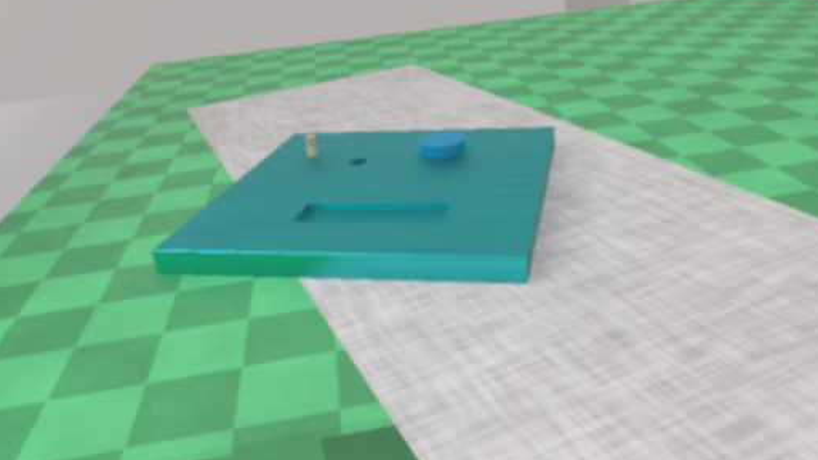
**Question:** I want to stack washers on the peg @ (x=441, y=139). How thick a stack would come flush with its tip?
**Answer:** 0.7 centimeters

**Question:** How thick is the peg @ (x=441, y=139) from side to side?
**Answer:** 2.8 centimeters

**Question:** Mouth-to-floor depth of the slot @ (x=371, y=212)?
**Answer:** 0.4 centimeters

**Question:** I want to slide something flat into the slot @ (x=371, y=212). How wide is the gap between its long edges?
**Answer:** 2.3 centimeters

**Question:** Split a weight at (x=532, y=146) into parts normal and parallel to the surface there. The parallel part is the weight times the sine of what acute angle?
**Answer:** 0 degrees

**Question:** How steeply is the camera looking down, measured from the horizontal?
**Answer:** 25 degrees

